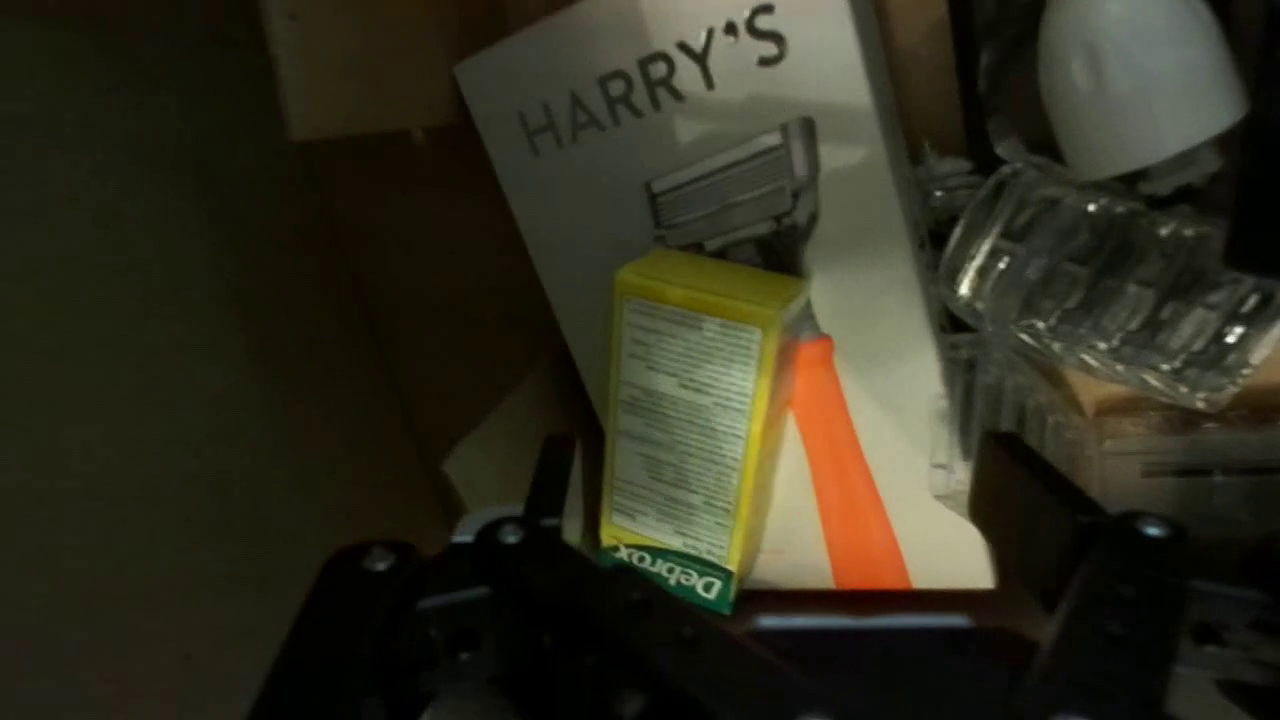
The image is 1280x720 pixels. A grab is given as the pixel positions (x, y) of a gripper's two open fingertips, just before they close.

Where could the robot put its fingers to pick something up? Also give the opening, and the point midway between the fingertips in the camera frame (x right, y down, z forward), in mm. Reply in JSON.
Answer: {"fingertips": [[599, 385], [819, 446]], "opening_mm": 71, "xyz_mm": [18, 15, 222]}

